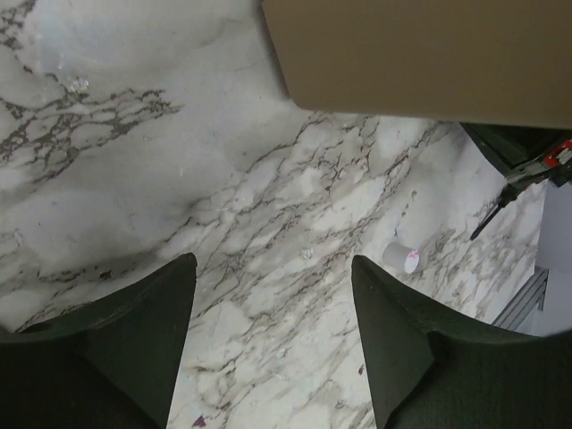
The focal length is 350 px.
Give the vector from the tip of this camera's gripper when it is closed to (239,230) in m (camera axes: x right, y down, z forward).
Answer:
(-0.019, -0.013, 0.038)

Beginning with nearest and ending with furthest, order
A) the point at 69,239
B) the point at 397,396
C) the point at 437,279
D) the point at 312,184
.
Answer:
the point at 397,396 < the point at 69,239 < the point at 312,184 < the point at 437,279

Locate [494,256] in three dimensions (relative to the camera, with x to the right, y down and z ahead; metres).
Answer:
(0.271, 0.049, 0.457)

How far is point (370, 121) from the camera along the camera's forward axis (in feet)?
0.776

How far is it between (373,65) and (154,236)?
11.6 cm

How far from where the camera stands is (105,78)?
132mm

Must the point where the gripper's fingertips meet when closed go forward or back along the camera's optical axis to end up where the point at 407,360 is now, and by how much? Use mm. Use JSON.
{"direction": "back", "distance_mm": 70}

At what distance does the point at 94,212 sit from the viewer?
140mm

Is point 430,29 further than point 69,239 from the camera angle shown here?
No

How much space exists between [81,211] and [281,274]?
0.377 ft

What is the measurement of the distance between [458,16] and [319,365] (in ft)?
0.767

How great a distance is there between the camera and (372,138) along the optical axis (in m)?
0.241

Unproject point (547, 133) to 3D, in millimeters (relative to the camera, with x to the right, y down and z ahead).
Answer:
(173, -57, 232)

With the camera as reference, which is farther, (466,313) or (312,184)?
(466,313)

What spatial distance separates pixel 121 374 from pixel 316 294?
16.8cm

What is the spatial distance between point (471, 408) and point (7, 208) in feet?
0.486

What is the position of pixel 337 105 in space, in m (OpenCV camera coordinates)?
(0.022, -0.051, 0.156)

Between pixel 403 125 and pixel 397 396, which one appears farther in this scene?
pixel 403 125

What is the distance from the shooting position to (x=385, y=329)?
97 millimetres

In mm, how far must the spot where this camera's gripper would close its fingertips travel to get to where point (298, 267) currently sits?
76

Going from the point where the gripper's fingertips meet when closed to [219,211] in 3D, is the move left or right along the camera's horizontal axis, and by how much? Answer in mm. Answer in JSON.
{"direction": "left", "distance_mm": 28}

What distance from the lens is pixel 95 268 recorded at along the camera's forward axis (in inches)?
5.68

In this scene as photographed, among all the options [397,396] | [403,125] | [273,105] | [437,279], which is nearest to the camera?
[397,396]

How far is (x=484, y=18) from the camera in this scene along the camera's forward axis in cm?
9.1

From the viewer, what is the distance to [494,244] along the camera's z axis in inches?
17.59

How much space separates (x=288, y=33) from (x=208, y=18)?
35 mm

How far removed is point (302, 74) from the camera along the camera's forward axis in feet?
0.528
